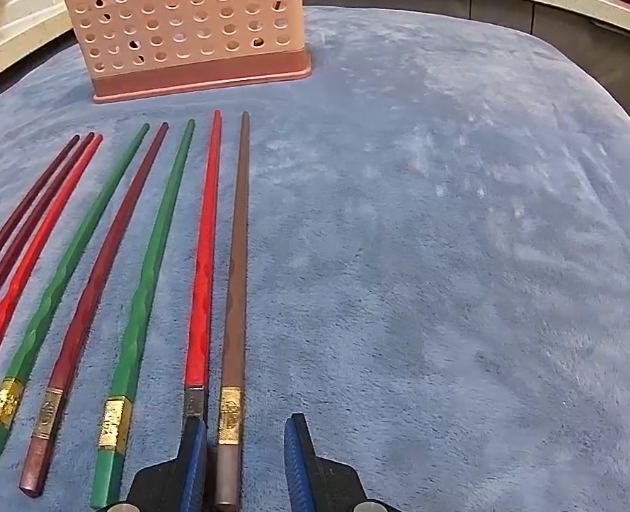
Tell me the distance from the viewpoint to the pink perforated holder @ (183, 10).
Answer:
28.0 cm
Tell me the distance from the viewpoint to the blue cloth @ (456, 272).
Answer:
17.4 cm
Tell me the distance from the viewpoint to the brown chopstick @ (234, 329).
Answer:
15.4 cm
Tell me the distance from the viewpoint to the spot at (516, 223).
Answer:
19.6 cm
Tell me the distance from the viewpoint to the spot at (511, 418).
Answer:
12.8 cm
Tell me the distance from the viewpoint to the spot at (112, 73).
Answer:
31.4 cm
